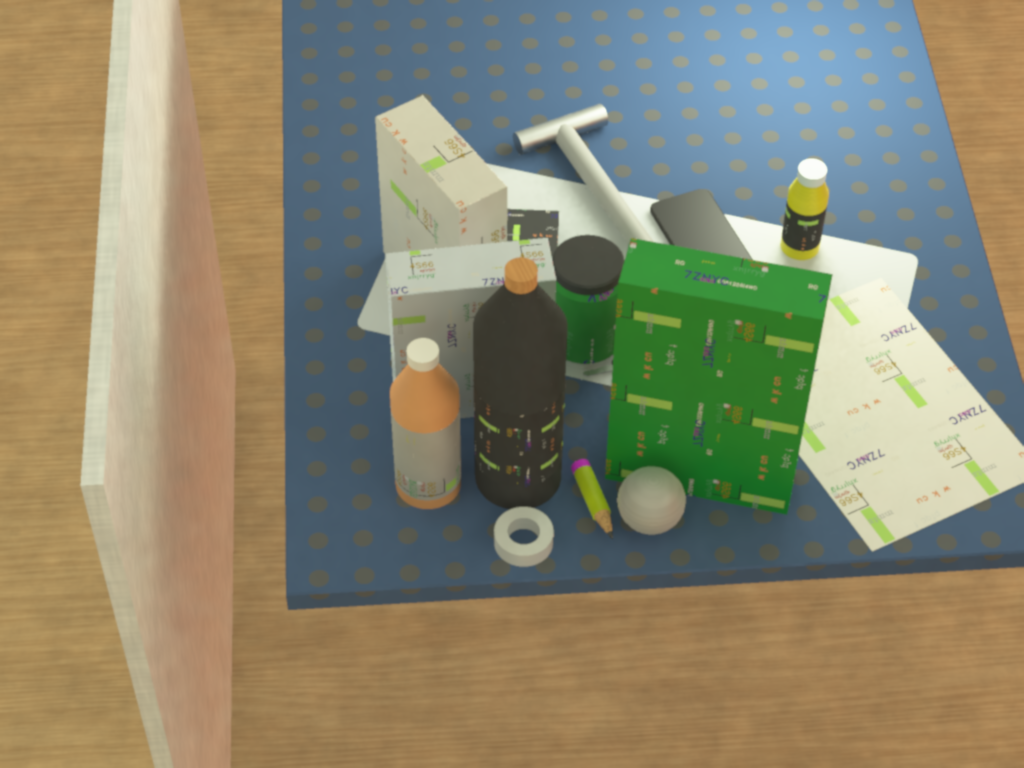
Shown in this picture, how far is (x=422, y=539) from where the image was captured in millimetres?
2070

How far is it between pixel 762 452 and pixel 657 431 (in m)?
0.103

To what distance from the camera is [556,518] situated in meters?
2.087

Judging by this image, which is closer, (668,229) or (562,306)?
(562,306)

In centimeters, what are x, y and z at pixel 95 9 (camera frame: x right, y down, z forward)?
(-77.5, -69.7, 389.7)

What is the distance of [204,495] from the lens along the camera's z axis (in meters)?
2.749

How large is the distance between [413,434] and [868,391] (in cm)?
50.6

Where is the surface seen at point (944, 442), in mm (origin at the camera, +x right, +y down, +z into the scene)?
(444, 60, 2149)

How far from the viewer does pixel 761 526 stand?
2.083m

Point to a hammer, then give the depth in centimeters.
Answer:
(584, 162), 236.4 centimeters

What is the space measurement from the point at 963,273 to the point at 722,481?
0.423 meters

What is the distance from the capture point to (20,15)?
12.748 feet

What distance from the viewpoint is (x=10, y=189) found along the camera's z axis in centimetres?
360.6

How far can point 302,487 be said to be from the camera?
2.109 meters

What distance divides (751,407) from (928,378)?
31.2 centimetres

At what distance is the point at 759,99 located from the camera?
2.466 m

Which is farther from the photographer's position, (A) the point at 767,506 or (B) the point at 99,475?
(A) the point at 767,506
